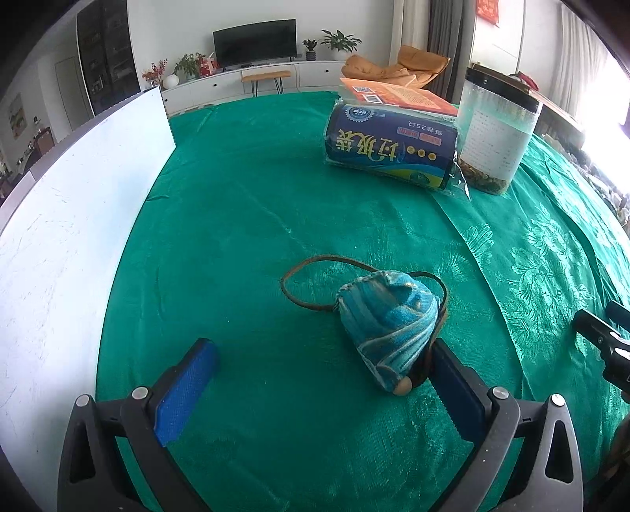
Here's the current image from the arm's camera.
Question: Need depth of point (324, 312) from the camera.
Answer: 127 mm

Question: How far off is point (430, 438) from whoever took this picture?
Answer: 85 mm

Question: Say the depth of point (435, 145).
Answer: 154 mm

